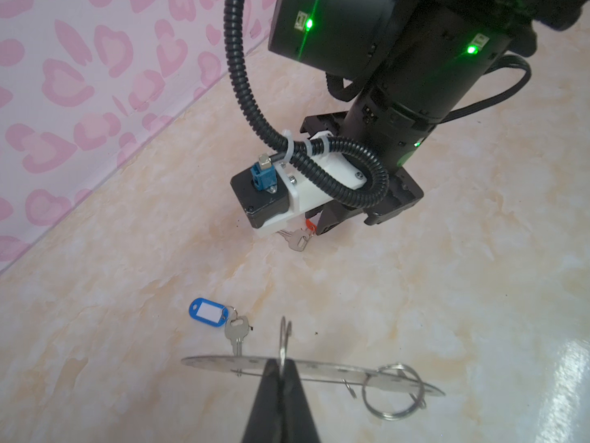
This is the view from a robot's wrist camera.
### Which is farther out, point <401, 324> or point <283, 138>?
point <401, 324>

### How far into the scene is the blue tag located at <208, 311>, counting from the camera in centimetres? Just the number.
29.3

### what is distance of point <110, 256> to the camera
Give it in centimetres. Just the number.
35.7

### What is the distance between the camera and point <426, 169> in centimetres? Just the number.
34.7

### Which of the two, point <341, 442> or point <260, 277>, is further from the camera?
point <260, 277>

